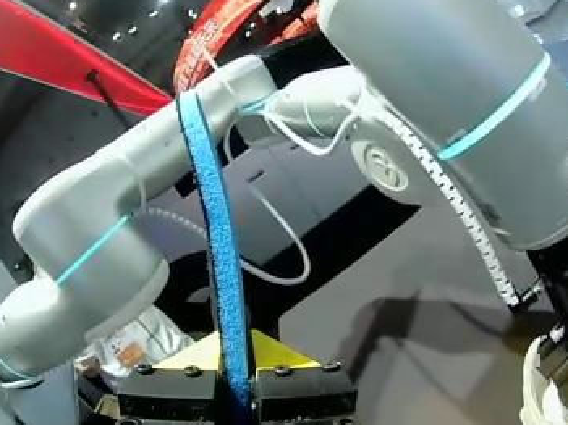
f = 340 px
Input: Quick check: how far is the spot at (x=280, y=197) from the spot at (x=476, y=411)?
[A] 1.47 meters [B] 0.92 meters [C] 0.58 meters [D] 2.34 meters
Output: D
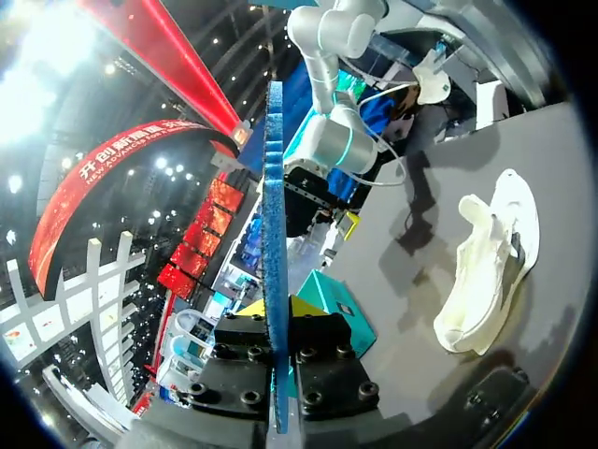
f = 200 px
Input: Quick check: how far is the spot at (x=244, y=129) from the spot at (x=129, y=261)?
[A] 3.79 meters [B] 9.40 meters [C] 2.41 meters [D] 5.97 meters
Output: D
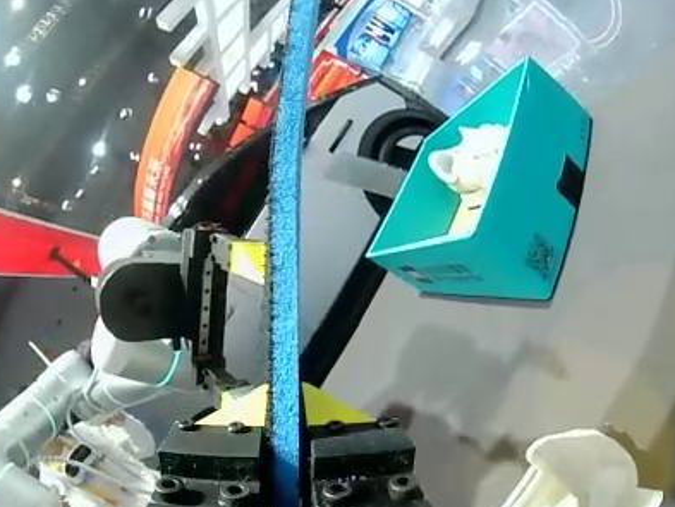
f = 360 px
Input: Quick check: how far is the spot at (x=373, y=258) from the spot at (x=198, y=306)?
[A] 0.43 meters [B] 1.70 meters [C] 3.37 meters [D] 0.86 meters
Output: A
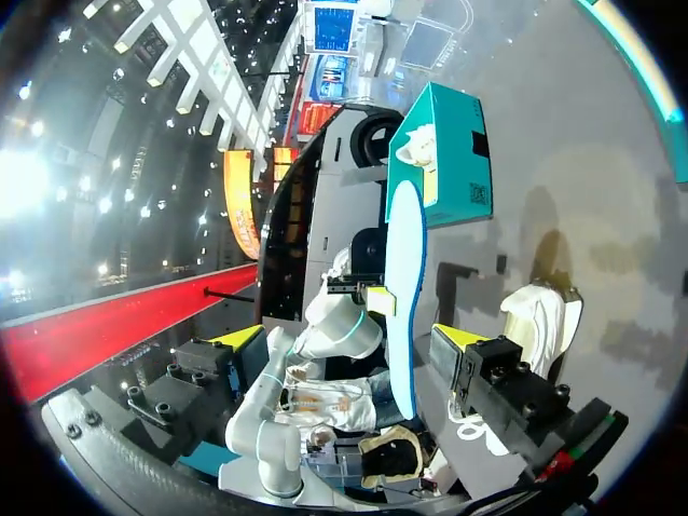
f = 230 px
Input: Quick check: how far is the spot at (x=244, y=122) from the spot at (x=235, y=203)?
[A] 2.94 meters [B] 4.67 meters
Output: A
